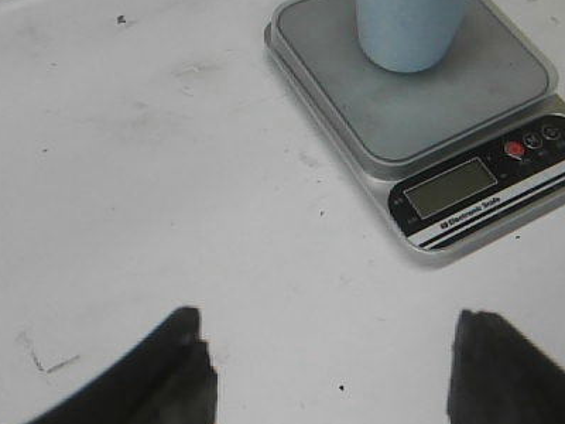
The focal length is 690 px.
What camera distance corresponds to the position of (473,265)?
0.39 m

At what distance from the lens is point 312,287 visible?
389mm

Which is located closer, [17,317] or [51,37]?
[17,317]

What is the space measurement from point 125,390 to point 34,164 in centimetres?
37.0

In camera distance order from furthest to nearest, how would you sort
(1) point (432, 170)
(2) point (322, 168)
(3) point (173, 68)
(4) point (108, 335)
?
(3) point (173, 68), (2) point (322, 168), (1) point (432, 170), (4) point (108, 335)

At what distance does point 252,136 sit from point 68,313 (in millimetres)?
152

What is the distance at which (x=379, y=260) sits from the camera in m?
0.40

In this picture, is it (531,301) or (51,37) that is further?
(51,37)

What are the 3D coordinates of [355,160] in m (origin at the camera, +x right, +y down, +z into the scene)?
(0.043, -0.031, 0.410)

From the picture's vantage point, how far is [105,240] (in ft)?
1.33

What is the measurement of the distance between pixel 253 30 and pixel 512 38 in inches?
7.03

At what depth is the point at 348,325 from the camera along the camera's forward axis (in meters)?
0.38

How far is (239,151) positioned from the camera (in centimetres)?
43.9

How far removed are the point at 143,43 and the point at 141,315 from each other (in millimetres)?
202

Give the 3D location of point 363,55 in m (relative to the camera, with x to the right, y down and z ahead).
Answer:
(0.051, -0.098, 0.429)

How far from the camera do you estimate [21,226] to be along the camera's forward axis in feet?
1.35

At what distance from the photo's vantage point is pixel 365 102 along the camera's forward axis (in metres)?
0.41

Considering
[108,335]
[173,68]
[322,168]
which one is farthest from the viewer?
[173,68]

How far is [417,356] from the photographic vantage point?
1.204 ft

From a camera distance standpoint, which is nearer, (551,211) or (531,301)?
(531,301)

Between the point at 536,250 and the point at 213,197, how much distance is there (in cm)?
19.4

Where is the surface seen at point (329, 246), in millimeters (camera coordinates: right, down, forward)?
(28, 20, 403)

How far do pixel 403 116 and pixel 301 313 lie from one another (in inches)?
5.12
